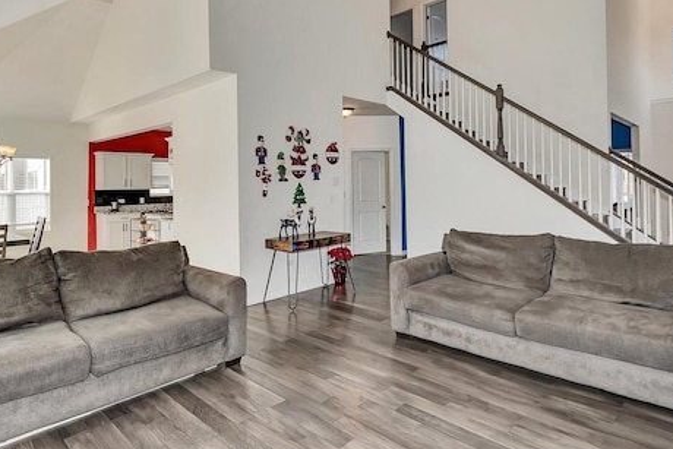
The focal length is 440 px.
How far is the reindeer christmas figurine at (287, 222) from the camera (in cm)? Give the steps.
Edge pixels: (293, 208), (292, 238)
True size ≈ 35.5 cm
Size in the image = √((293 − 292)² + (238 − 208)²) = 30 px
Depth = focal length × true size ÷ size in the image = 440 × 35.5 ÷ 30 = 520.7 cm
